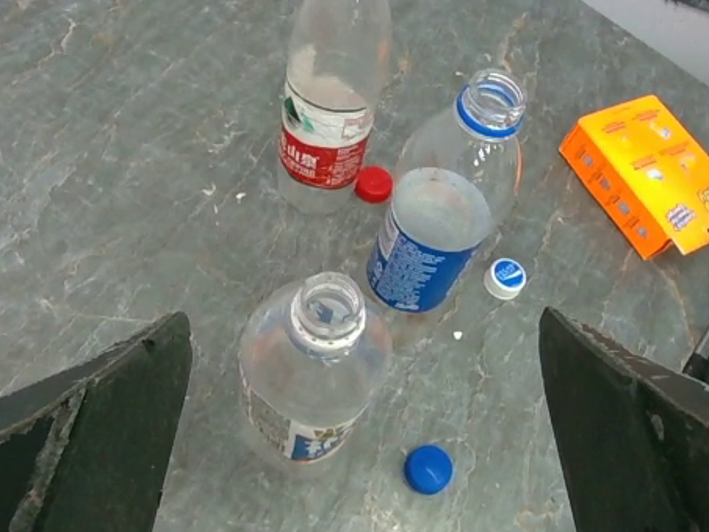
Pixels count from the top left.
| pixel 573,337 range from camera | 13 cm |
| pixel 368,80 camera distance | 38 cm |
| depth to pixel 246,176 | 50 cm |
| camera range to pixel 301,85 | 38 cm |
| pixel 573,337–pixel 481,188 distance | 18 cm |
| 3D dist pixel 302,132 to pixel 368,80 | 6 cm |
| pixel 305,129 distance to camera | 41 cm |
